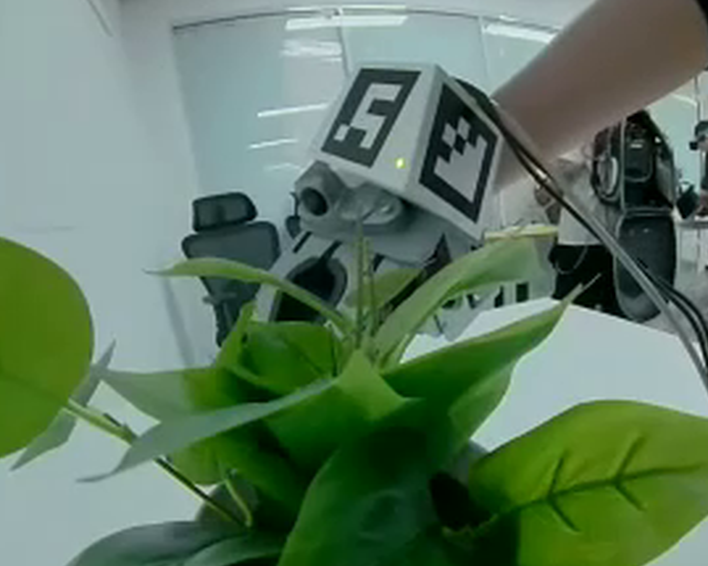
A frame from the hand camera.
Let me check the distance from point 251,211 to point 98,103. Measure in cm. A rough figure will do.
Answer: 85 cm
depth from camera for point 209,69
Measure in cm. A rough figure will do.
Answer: 229 cm
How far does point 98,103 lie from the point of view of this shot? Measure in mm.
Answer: 1372 mm
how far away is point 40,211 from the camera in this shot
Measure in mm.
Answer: 731 mm
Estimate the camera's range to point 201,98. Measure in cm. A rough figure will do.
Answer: 229 cm
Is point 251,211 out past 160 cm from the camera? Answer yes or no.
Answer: yes
